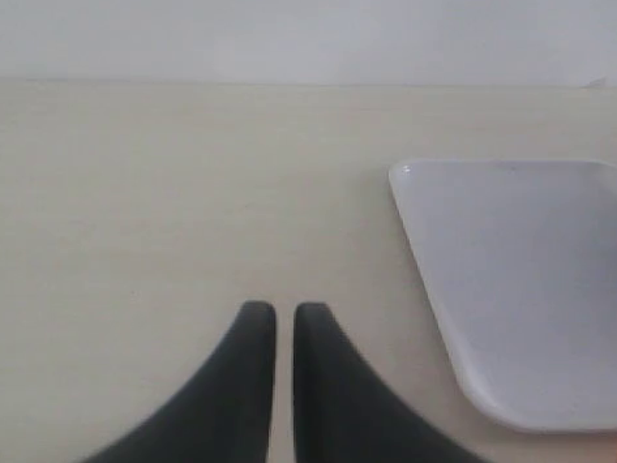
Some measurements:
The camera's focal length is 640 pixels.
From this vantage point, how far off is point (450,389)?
Close to 0.363 meters.
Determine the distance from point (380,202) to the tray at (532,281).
Looks like 0.125 meters.
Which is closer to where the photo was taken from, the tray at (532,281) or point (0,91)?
The nearer one is the tray at (532,281).
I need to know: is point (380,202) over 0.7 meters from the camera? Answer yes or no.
no
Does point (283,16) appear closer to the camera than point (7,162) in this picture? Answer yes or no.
no
